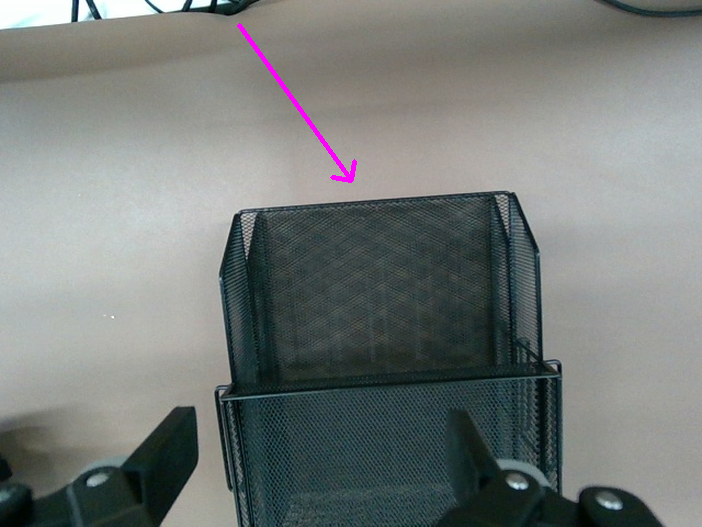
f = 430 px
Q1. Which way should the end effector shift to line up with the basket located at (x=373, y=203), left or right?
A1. right

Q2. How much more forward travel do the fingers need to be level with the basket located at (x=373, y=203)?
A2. approx. 10.9 inches

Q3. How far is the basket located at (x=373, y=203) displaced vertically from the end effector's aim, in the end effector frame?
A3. up by 3.6 inches

